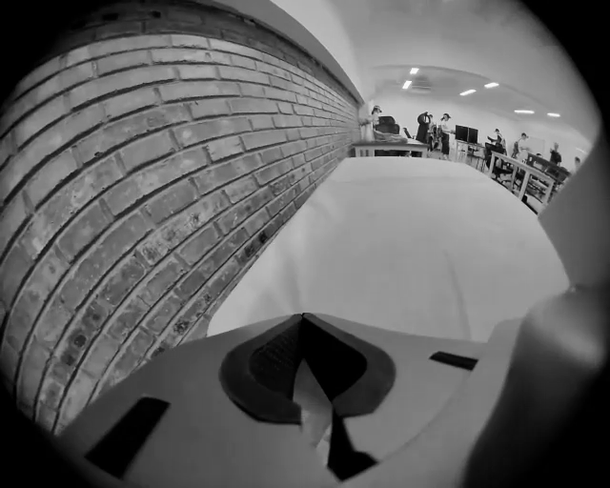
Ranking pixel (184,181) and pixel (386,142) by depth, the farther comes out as pixel (386,142).
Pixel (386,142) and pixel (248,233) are 171.3 centimetres apart.
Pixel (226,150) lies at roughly 31.2 centimetres from the camera.
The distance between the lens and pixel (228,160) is 32.6 centimetres.
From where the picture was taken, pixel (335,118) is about 98.9 centimetres away.
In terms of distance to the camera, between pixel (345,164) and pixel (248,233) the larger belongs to pixel (345,164).
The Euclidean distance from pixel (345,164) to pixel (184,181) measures 54.9 centimetres.
